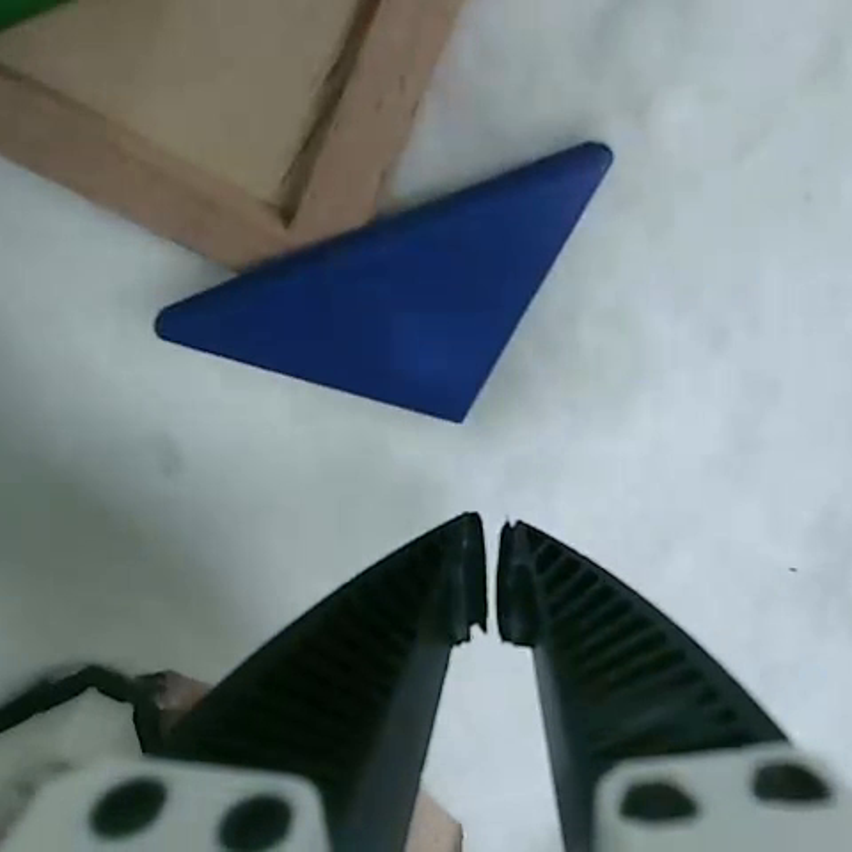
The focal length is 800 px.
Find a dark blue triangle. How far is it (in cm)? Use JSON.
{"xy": [400, 311], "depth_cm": 14.4}
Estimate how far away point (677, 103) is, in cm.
13.6
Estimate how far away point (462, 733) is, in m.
0.188
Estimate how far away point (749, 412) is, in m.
0.161
